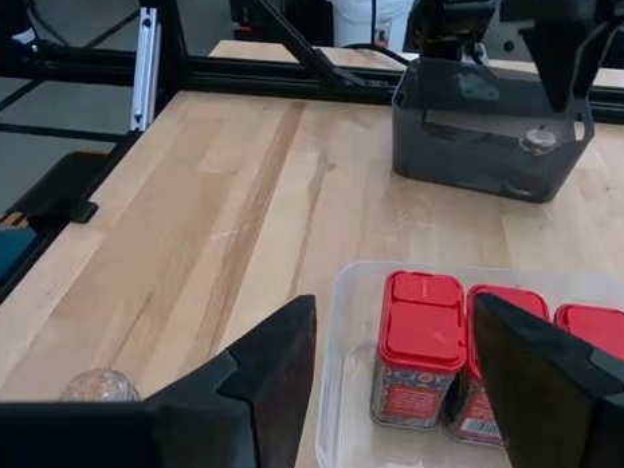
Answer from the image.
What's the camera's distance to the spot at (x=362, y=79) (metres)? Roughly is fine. 0.60 metres
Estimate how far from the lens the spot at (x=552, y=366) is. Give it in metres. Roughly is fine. 0.07 metres
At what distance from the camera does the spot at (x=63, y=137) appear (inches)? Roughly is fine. 84 inches
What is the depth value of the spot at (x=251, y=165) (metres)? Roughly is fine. 0.50 metres
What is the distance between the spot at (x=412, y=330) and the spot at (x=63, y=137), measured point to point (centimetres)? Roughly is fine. 232 centimetres
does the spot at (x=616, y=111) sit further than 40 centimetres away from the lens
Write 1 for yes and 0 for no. 1
